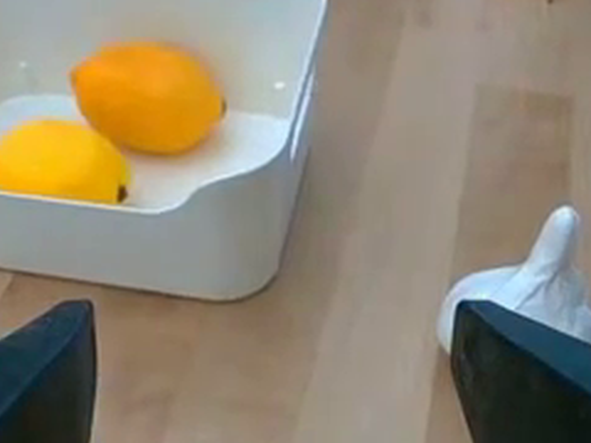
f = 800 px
Could you check which is nearer to the camera, the surface at column 242, row 158 or the surface at column 375, row 441?
The surface at column 375, row 441.
Could you check which is nearer to the camera, the surface at column 449, row 242 or the surface at column 589, row 380?
The surface at column 589, row 380.
What's the camera depth reading for the surface at column 235, row 114?
42 cm.
How far off is the surface at column 279, row 129 from whoever took this picture?
41 cm.
Does the gap between the lens and the surface at column 114, row 75 exceed 20 cm?
Yes.
For the log: distance between the surface at column 114, row 75 and the surface at column 449, row 242?
17 cm.
Estimate, in the real 3D scene, the distance from the surface at column 279, row 129 to the surface at column 235, row 114.
3 cm.
